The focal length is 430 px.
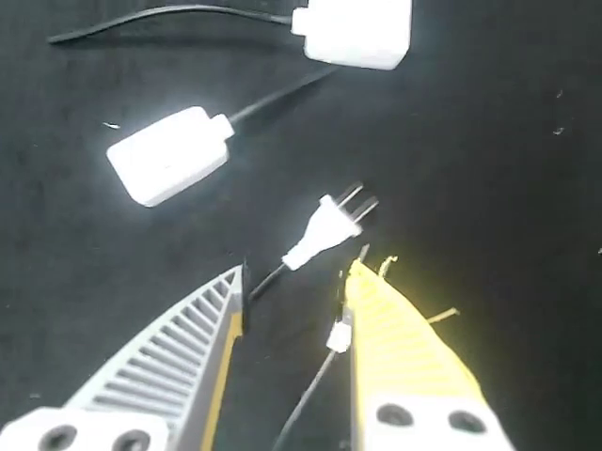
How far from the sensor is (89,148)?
0.22 m

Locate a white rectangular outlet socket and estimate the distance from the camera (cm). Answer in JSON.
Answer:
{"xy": [168, 155], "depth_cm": 20.2}

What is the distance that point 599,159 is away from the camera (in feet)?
0.73

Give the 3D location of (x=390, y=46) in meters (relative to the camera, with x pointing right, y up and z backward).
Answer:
(0.049, 0.085, -0.210)

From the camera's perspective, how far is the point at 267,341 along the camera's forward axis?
207mm

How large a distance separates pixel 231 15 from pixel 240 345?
0.17 meters

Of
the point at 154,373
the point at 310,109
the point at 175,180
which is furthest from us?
the point at 310,109

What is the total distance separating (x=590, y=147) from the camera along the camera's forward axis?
0.734ft

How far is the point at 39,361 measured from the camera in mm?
208

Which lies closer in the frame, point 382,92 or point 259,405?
point 259,405

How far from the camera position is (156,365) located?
0.09 m

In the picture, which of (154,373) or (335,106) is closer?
(154,373)

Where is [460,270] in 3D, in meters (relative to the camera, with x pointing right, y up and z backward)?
(0.084, -0.025, -0.213)

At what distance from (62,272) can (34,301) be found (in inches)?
0.76

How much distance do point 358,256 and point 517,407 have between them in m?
0.10

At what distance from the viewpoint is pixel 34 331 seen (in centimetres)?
21.0

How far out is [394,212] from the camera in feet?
0.71

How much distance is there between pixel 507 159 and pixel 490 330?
3.43 inches

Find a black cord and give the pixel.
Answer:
(269, 281)
